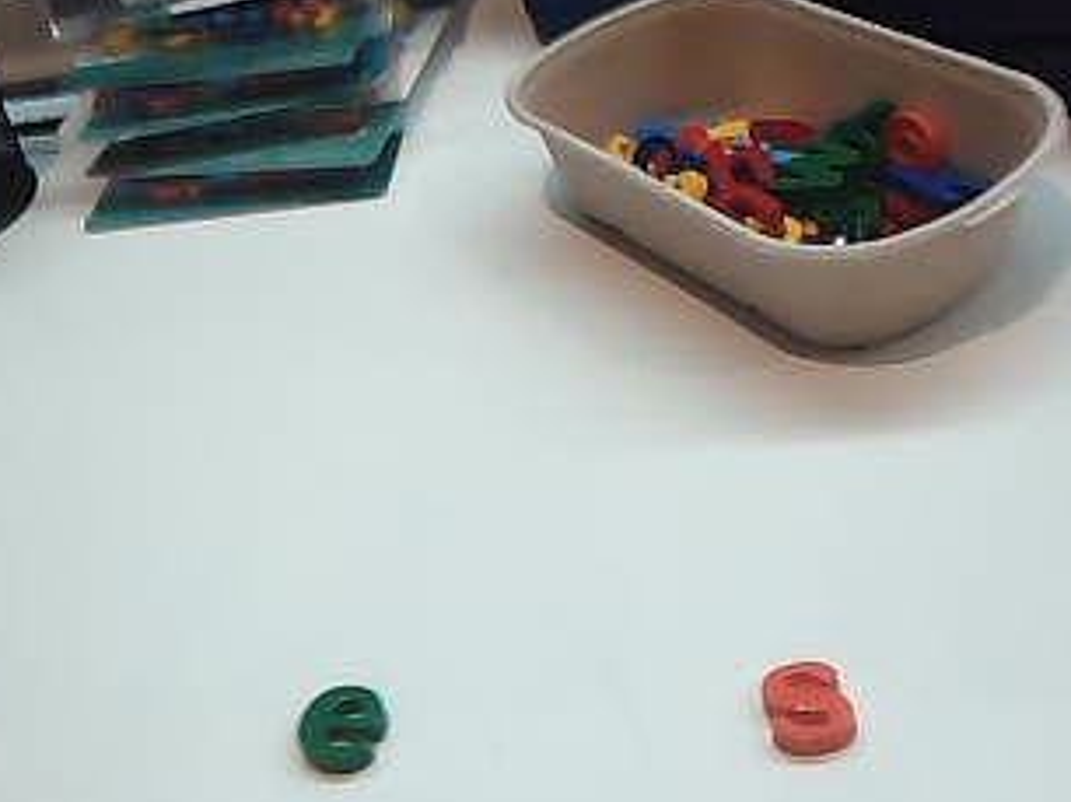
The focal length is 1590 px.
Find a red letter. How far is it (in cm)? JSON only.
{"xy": [810, 702], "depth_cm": 37.7}
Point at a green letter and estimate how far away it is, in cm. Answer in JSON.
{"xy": [348, 723], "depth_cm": 40.2}
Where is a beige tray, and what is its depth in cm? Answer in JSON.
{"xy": [960, 232], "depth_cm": 44.8}
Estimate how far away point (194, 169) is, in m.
0.647
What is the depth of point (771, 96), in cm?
58.8
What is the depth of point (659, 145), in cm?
57.1
